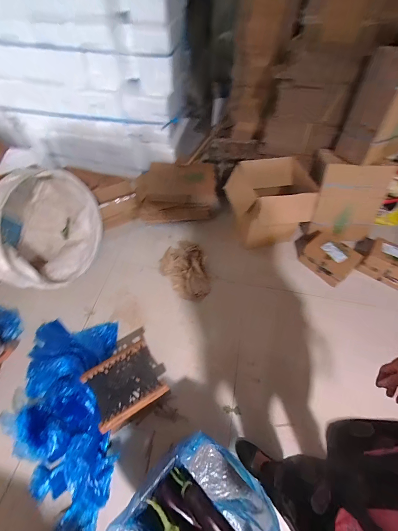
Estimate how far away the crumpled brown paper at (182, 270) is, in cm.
145.3
